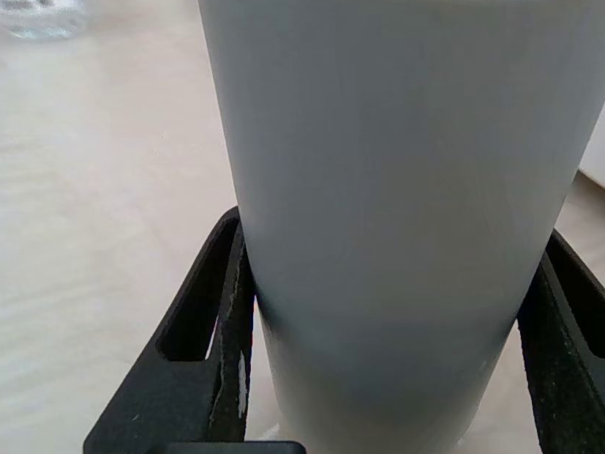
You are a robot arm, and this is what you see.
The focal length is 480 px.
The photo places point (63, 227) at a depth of 24.2 cm.
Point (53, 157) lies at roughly 29.5 cm from the camera.
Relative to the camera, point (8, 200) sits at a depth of 26.0 cm.
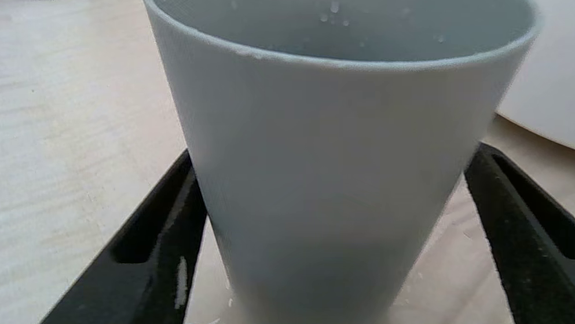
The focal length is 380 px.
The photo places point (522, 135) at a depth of 23.4 cm.
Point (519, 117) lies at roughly 22.3 cm from the camera.
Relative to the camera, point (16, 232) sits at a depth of 18.0 cm.
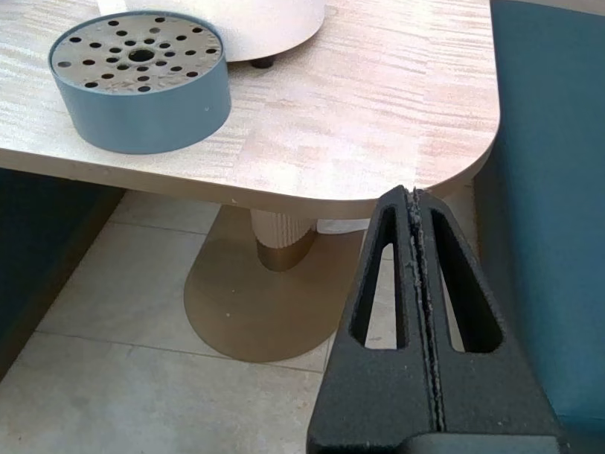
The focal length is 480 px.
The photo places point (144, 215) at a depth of 126.7 cm.
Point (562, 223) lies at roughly 71.0 cm from the camera.
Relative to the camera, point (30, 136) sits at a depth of 36.9 cm.
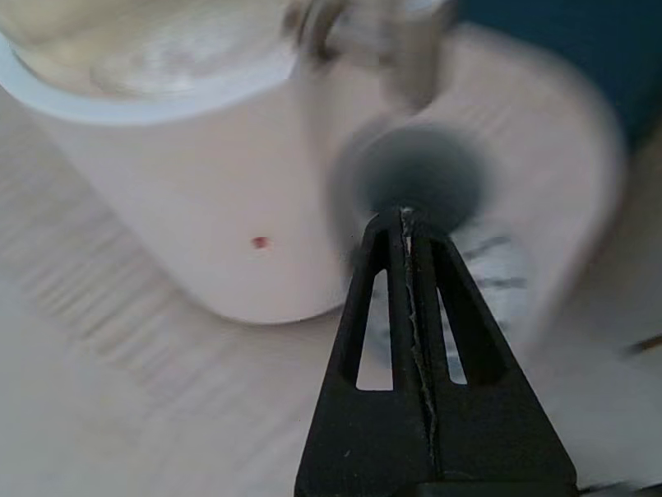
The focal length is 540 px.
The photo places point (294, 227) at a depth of 32.7 cm.
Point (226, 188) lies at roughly 27.9 cm from the camera.
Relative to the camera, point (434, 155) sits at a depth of 32.5 cm.
